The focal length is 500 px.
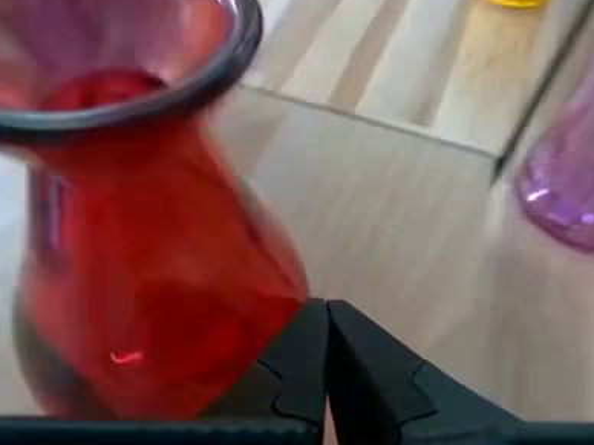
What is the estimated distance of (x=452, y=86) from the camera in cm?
30.0

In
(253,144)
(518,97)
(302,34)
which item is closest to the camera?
(253,144)

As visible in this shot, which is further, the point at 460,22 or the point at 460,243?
the point at 460,22

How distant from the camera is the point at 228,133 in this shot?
19.5 cm

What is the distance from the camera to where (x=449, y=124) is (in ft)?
0.91

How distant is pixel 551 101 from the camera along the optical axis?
0.976 feet

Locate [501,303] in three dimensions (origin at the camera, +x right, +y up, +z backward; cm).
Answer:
(8.5, -3.4, -20.8)

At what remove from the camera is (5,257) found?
15.3 centimetres

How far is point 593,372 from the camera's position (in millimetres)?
192

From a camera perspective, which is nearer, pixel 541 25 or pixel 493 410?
pixel 493 410

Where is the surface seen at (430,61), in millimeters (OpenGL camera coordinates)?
(84, 100, -315)

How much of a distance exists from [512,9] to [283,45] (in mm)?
174

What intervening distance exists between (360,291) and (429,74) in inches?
7.77

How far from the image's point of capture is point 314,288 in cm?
15.5

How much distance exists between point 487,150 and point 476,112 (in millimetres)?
32

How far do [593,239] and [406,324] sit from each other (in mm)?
125

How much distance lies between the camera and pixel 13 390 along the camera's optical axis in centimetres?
12.9

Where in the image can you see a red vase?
[121,246]
